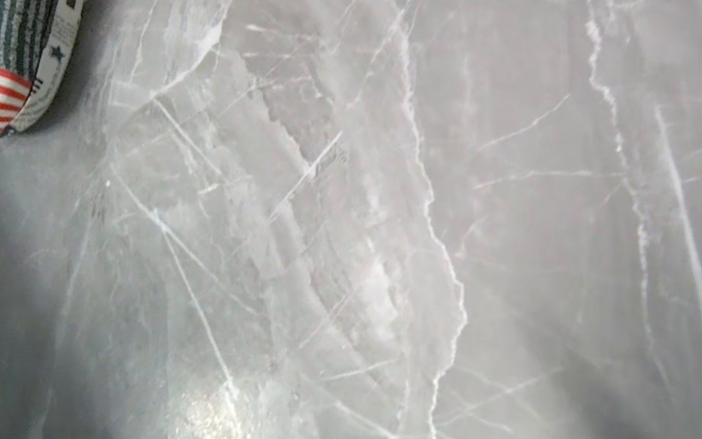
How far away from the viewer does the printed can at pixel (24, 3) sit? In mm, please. The camera is 282 mm from the printed can at pixel (24, 3).
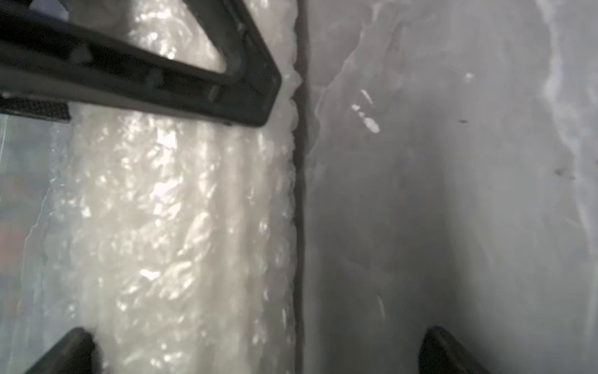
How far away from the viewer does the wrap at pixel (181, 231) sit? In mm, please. The camera is 95 mm from the wrap at pixel (181, 231).
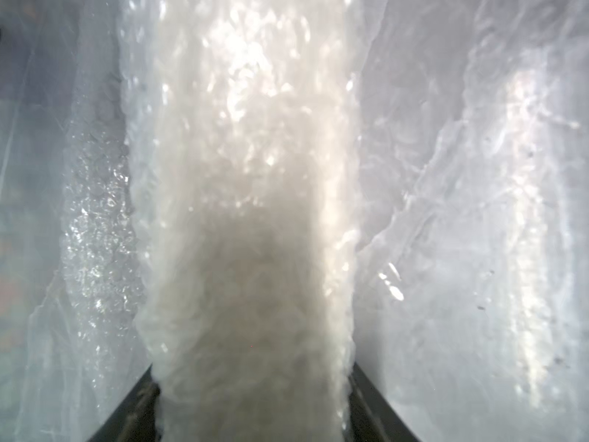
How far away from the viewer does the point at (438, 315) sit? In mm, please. The camera is 97 mm from the point at (438, 315).
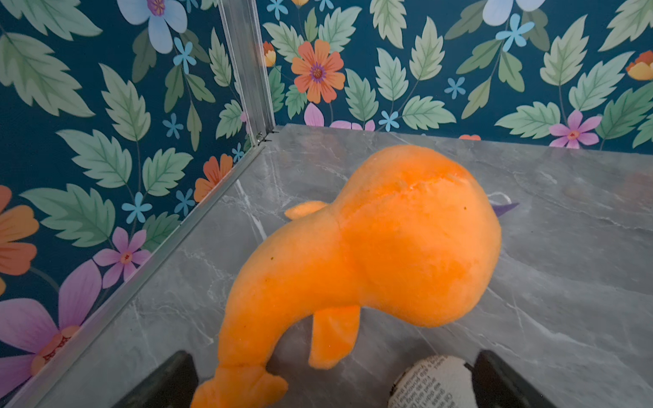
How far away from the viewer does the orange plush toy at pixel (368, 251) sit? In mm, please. The camera is 172 mm from the orange plush toy at pixel (368, 251).
